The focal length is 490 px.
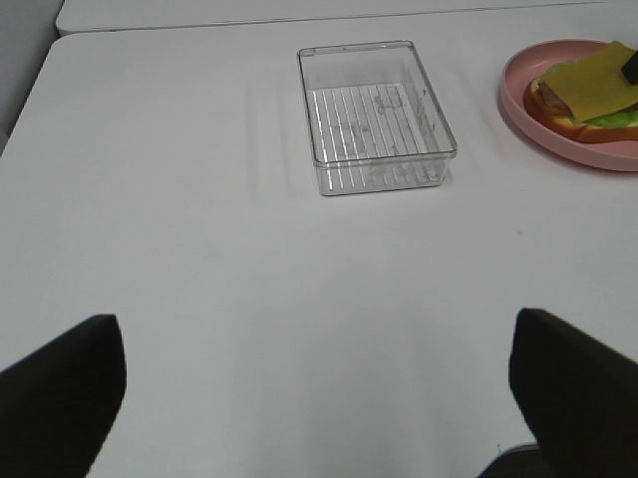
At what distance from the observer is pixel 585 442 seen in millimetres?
93

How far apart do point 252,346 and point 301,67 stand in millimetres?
321

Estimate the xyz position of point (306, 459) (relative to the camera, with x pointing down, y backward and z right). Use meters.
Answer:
(0.159, -0.325, -0.007)

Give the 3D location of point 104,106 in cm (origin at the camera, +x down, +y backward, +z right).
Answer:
(-12.8, -57.2, -24.6)

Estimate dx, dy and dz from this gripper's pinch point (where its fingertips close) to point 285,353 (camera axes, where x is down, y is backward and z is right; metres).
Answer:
(0.072, -0.253, -0.024)

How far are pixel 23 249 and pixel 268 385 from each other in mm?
257

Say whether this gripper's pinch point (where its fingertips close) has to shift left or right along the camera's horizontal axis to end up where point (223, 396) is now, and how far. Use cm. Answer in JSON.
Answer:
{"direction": "left", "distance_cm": 6.7}

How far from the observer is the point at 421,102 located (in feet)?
1.748

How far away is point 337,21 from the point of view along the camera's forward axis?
69.2 centimetres

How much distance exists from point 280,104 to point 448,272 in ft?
0.923

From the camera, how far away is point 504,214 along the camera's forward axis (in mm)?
462

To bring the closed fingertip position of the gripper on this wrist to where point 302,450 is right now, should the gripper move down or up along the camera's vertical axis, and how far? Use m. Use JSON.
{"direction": "down", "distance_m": 0.123}

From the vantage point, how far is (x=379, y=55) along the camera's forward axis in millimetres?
569

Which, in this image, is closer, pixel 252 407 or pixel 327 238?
pixel 252 407

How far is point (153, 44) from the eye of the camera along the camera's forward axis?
2.151 feet

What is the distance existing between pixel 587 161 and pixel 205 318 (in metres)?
0.392

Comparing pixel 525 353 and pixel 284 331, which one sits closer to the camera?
pixel 525 353

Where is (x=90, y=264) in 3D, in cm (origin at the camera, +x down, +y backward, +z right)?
(4.1, -42.9, -19.6)

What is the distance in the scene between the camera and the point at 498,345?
376 mm

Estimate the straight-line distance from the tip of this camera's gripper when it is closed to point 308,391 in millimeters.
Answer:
252

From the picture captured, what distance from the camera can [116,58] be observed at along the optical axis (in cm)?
63.6

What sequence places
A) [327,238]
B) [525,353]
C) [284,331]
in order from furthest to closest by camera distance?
[327,238]
[284,331]
[525,353]

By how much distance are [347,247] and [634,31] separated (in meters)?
0.535

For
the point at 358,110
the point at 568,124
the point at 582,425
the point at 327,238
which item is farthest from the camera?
the point at 358,110

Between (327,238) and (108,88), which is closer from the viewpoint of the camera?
(327,238)

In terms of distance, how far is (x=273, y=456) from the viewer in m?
0.327

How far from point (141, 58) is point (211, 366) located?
43.9 centimetres
